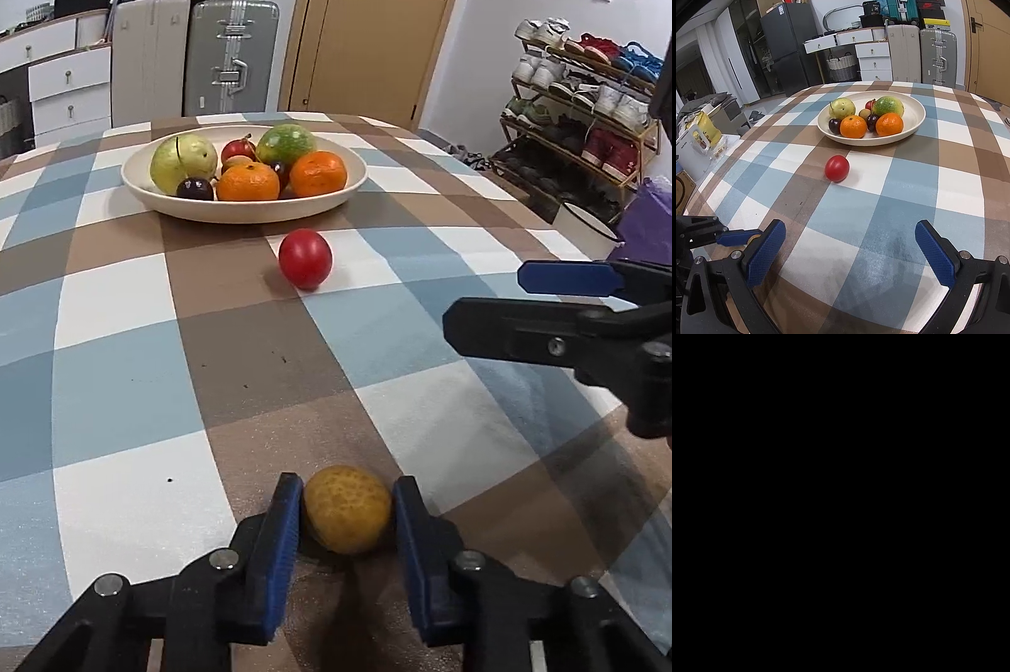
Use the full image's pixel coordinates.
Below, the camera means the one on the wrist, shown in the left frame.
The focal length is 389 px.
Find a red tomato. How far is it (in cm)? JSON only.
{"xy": [304, 259], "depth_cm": 23.4}
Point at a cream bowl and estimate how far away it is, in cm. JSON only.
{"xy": [257, 214], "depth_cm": 26.5}
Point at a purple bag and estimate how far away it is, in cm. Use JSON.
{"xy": [660, 218], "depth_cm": 107.5}
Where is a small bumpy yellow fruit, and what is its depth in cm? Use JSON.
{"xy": [348, 516], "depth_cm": 12.0}
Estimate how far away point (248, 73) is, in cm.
132.8
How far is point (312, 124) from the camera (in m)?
0.523
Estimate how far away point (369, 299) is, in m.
0.261
